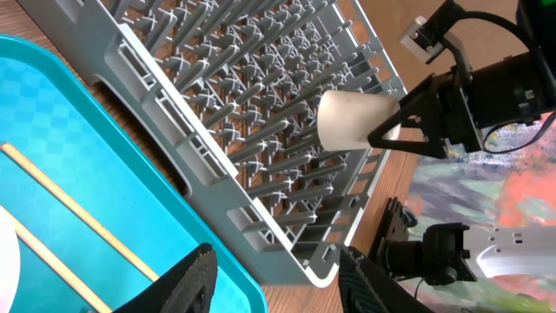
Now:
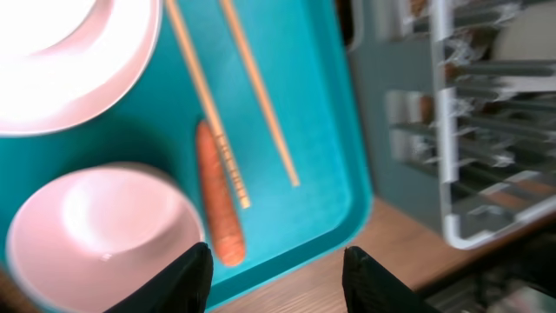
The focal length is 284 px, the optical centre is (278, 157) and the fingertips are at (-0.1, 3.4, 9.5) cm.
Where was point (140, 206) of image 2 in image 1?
out of view
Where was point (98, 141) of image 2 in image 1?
out of view
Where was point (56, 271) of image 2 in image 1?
out of view
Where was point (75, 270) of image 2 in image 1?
out of view
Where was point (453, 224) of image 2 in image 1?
[314, 272]
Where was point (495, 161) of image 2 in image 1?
[311, 219]
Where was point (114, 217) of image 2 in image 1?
out of view
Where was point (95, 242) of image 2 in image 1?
out of view
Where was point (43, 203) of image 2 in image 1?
out of view
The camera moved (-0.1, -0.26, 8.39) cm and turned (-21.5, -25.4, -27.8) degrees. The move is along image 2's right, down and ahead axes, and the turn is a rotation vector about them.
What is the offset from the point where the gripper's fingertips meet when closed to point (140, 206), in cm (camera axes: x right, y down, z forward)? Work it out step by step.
In image 1: out of view, so can't triangulate
Depth: about 22.4 cm
Right of the camera = (x - centre x) * depth / focal length = (140 - 278) * 22.4 / 284 = -10.9 cm
Down from the camera = (y - centre y) * depth / focal length = (206 - 157) * 22.4 / 284 = 3.9 cm
From the fingertips = (right, down, depth) - fingertips = (-10.9, 3.9, 22.4) - (-0.1, 3.4, 9.5) = (-10.8, 0.5, 12.9) cm
Would closing now pinch that exact spot? no
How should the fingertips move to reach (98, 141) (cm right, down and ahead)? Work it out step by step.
In image 1: out of view, so can't triangulate
Depth: about 21.4 cm
Right of the camera: about -13.8 cm
Down from the camera: about -1.2 cm
From the fingertips = (right, down, depth) - fingertips = (-13.8, -1.2, 21.4) - (-0.1, 3.4, 9.5) = (-13.7, -4.6, 11.9) cm
Would closing now pinch that exact spot? no
